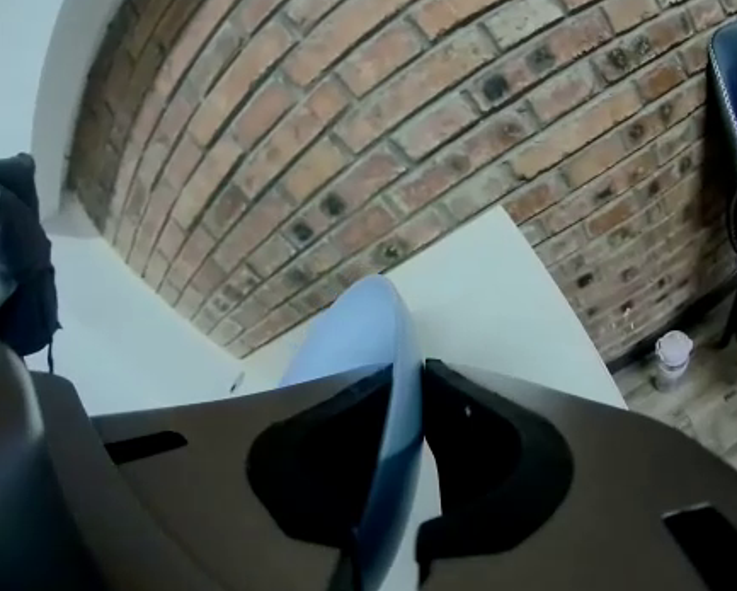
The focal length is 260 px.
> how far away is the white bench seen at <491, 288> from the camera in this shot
28.4 cm
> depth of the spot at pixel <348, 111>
28.9 cm
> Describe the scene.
A gripper with dark jaws is around a pale blue, smooth, curved object above a white surface. Behind it is a brick wall that looks curved through the wide-angle lens. At the right, part of a dark blue seat and a small whitish container on a wood-look floor can be seen.
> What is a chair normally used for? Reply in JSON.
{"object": "chair", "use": "sitting on"}
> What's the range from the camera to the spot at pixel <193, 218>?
45.7 cm
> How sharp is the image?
Somewhat soft and blurry
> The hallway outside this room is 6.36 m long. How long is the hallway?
The hallway is 6.36 m long.
